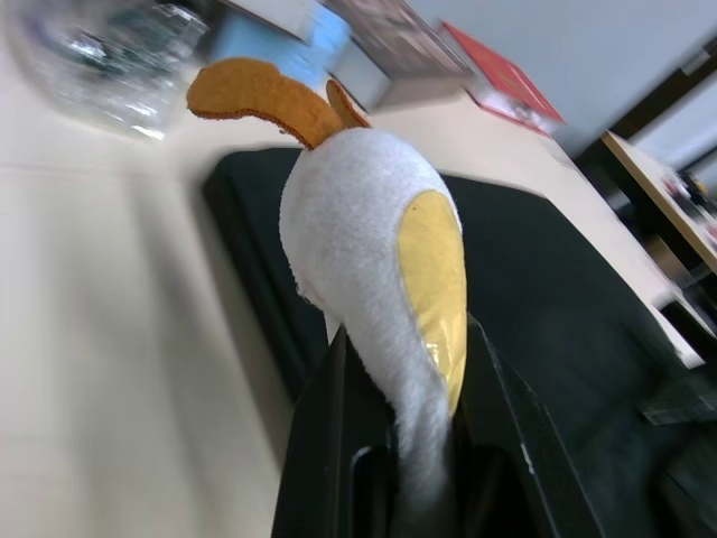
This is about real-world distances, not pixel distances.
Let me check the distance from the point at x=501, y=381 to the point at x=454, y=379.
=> about 0.3 inches
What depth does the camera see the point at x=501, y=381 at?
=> about 2.5 inches
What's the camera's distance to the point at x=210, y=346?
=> about 6.4 inches
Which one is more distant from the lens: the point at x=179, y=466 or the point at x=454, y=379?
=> the point at x=179, y=466
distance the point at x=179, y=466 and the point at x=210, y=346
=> about 1.7 inches
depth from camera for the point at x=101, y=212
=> about 7.0 inches
